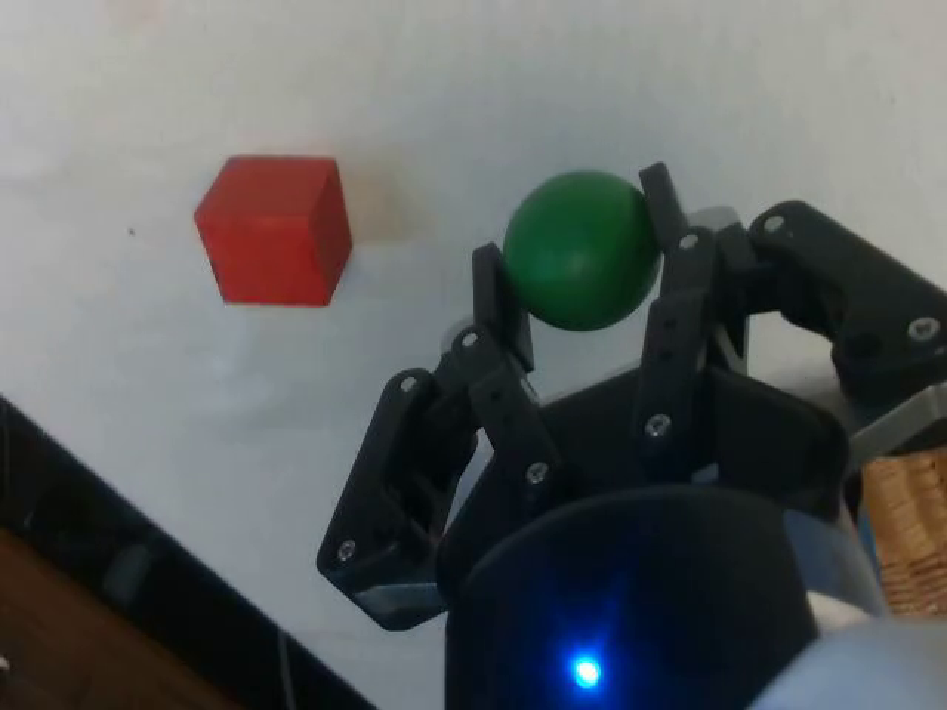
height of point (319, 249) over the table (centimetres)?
4 cm

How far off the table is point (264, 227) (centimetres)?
5 cm

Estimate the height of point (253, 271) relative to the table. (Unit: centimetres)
5 cm

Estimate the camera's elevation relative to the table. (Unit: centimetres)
34 cm

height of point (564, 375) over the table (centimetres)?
0 cm

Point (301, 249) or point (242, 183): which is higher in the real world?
Point (301, 249)

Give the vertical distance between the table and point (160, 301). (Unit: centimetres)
0 cm

